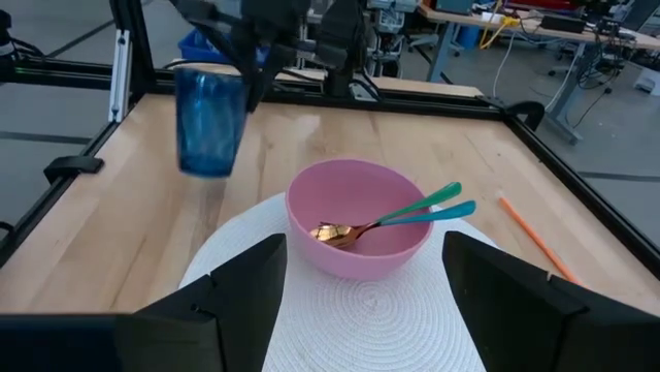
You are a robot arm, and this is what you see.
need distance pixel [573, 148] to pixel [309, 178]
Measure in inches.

115.0

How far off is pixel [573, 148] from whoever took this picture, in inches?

101.0

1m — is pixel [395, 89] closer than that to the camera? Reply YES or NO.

YES.

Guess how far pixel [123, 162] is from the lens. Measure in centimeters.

45.0

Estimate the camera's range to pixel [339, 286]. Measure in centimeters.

34.0

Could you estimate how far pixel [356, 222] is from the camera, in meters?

0.408

